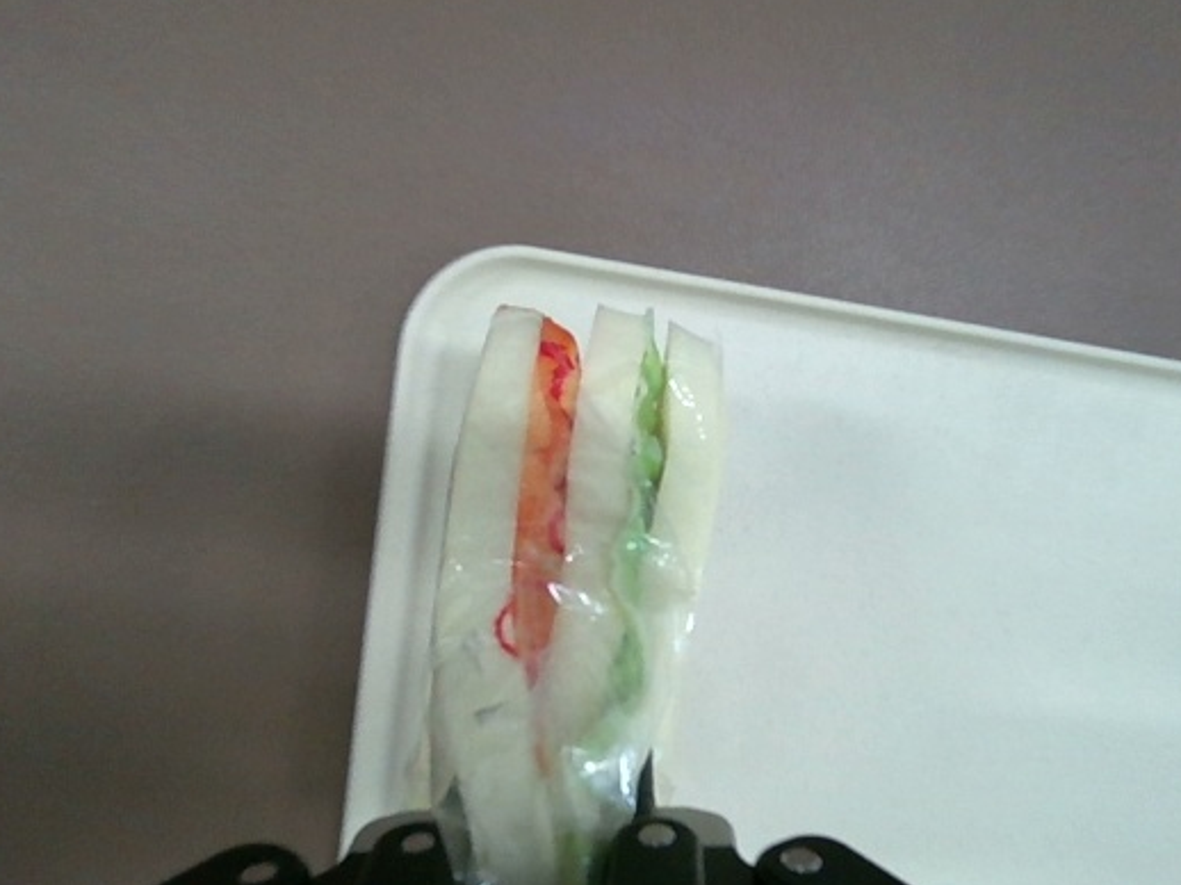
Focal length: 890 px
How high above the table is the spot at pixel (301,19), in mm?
0
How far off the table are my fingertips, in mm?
122
